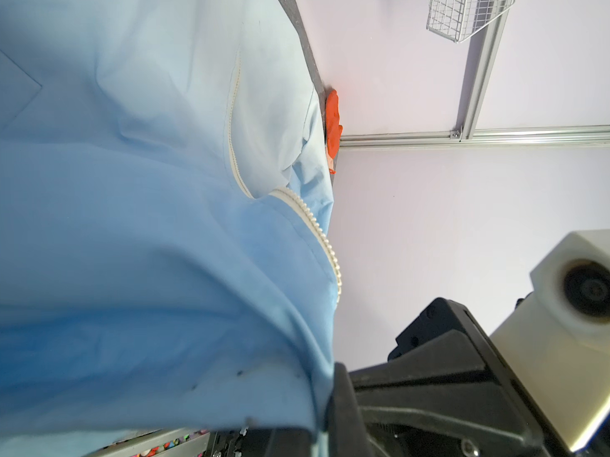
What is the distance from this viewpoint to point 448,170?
0.844 meters

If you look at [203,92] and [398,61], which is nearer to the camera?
[203,92]

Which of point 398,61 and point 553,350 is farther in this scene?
point 398,61

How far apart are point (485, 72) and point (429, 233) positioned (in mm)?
397

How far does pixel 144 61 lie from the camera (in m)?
0.225

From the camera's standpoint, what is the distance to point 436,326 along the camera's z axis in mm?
158

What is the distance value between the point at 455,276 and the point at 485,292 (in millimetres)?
79

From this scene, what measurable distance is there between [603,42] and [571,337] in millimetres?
754

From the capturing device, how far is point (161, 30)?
0.230m

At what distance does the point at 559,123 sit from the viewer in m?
0.729

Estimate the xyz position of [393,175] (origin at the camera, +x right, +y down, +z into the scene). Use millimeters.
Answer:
(289, -161, 897)

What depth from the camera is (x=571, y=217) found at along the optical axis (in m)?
0.707

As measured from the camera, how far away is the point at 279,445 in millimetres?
62

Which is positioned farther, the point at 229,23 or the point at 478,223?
the point at 478,223

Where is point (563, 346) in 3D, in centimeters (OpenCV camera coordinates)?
(10.5, 4.5, 11.2)

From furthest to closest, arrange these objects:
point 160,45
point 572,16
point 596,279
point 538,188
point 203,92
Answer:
point 538,188
point 572,16
point 203,92
point 160,45
point 596,279

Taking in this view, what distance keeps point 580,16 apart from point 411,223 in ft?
1.723

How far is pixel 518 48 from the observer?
0.576 meters

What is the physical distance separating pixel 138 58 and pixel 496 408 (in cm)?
30.4

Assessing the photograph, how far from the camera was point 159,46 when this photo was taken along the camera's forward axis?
0.232 metres

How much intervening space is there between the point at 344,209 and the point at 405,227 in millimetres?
199

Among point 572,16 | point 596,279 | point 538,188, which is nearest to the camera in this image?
point 596,279

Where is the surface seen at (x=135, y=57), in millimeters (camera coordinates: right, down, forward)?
(-132, -125, 219)
